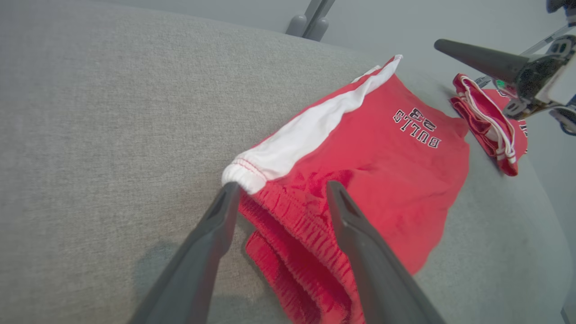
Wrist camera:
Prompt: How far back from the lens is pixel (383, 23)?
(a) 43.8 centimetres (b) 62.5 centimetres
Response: (b) 62.5 centimetres

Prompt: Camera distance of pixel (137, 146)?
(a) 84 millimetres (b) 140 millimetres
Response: (b) 140 millimetres

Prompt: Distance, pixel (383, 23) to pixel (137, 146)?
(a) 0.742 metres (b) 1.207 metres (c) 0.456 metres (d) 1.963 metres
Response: (a) 0.742 metres

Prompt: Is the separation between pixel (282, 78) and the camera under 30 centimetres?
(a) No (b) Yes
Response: (b) Yes

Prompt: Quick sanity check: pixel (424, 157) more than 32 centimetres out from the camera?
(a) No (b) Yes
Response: (a) No

